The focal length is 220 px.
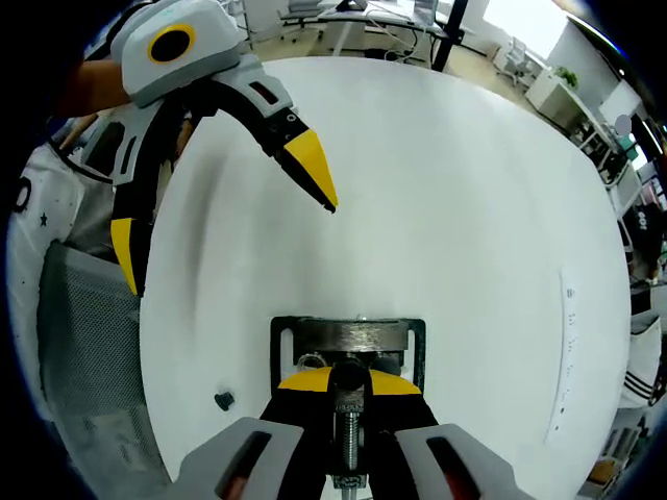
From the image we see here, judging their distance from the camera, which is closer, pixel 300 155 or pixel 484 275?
pixel 300 155

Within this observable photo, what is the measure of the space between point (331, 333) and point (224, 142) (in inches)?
11.40

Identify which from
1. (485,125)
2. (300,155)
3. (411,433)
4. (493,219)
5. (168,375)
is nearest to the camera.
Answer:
(411,433)

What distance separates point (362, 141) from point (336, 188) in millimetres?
83

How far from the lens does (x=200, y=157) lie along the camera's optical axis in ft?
0.79

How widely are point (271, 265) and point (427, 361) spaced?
17.8 cm

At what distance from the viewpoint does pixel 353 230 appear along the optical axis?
21.7 centimetres

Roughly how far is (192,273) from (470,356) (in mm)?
308

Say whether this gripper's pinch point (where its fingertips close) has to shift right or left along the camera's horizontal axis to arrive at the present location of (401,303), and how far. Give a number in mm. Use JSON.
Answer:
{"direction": "right", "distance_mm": 52}

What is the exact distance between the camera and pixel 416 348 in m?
0.18

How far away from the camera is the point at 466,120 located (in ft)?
0.92

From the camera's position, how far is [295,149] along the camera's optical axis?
0.11m

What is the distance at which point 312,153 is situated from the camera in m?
0.11

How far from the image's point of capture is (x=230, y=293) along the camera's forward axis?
19.7 centimetres

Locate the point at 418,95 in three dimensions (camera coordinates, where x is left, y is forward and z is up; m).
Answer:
(-0.134, 0.290, 0.295)

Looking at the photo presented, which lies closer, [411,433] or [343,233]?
[411,433]

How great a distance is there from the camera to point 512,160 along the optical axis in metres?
0.27

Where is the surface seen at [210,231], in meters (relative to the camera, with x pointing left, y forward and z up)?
(0.146, 0.212, 0.035)

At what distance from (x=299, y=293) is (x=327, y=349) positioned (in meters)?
0.07

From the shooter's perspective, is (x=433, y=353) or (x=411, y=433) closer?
(x=411, y=433)

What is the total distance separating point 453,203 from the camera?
232 mm

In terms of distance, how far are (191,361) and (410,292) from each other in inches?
9.34

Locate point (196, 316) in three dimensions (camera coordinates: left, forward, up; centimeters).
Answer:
(15.0, 18.9, -5.5)

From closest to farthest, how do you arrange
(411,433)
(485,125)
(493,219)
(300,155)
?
(411,433), (300,155), (493,219), (485,125)

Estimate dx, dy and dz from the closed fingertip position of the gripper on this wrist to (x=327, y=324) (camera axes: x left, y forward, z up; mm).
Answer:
(14, 21, 20)

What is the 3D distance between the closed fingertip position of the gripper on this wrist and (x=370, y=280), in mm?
94

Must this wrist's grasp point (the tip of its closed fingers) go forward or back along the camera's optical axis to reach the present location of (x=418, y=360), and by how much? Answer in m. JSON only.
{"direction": "forward", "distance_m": 0.057}
